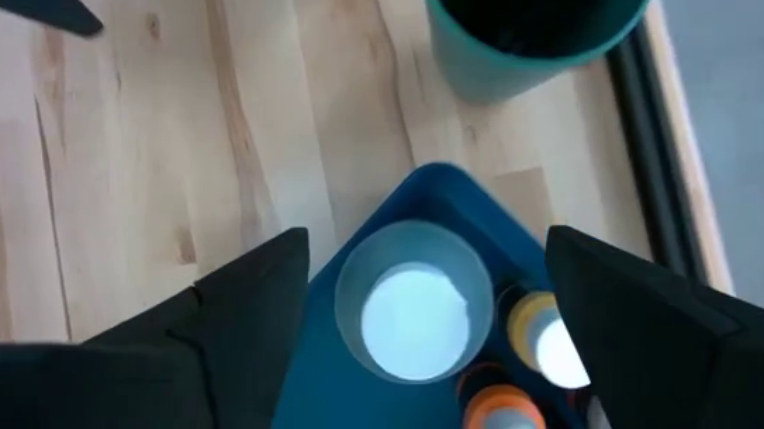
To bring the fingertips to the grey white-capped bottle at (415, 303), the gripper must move 0.2 inches to the left, 0.6 inches down and 0.1 inches forward.
